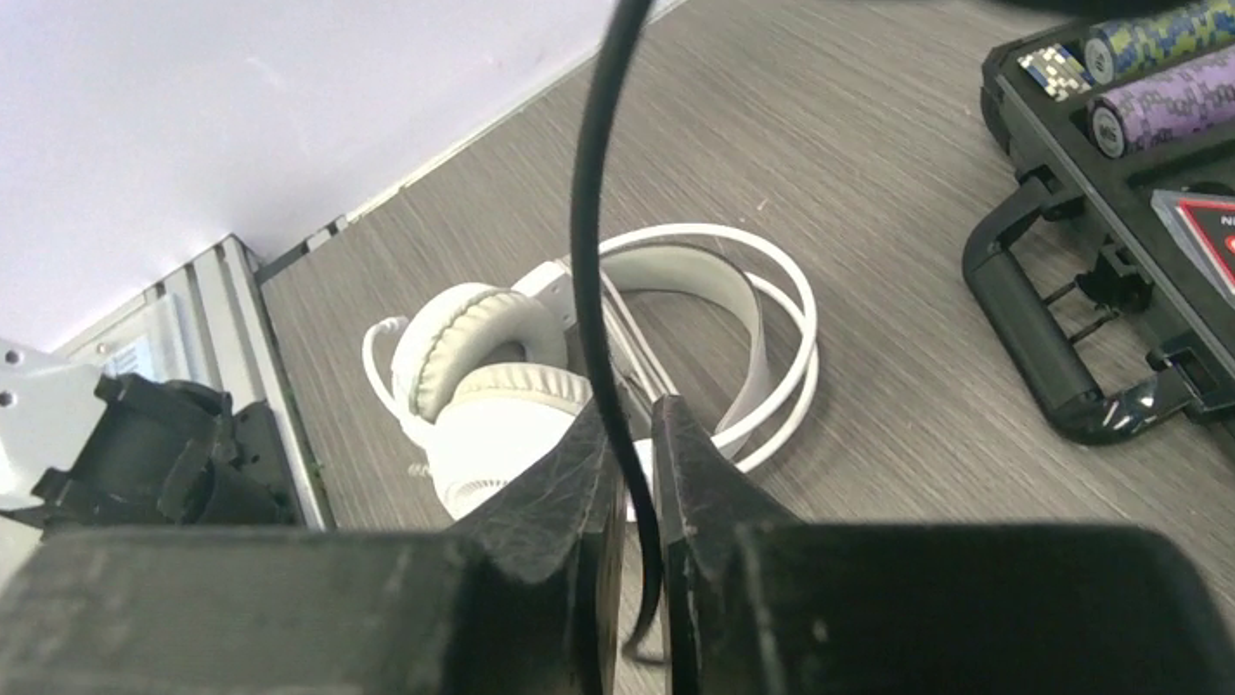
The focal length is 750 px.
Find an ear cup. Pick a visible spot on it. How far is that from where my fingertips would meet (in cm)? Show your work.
Where the fingertips would meet: pixel (635, 408), depth ≈ 14.9 cm
Ear cup: pixel (478, 318), depth ≈ 37.8 cm
Forward = object depth − fingertip depth = 37.8 − 14.9 = 22.9 cm
Right of the fingertips ≈ -8.4 cm
Down from the fingertips ≈ -1.8 cm
Total distance = √(forward² + right² + down²) = √(22.9² + (-8.4)² + (-1.8)²) = 24.5 cm
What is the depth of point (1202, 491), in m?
0.322
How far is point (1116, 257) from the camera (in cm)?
33.9
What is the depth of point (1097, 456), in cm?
34.2
